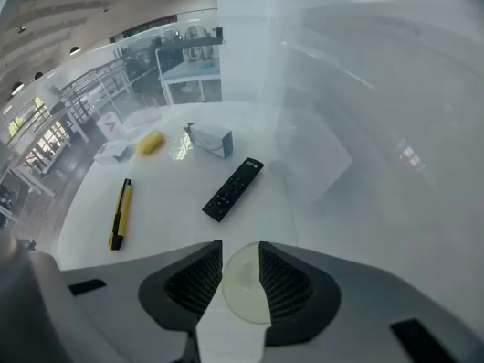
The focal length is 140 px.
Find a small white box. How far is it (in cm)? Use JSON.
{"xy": [209, 140], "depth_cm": 29.6}
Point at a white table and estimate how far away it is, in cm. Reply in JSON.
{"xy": [175, 223], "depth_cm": 23.0}
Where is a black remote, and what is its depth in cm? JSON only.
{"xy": [233, 189], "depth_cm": 25.2}
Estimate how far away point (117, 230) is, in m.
0.20
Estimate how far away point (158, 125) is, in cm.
40.6
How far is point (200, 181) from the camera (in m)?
0.28
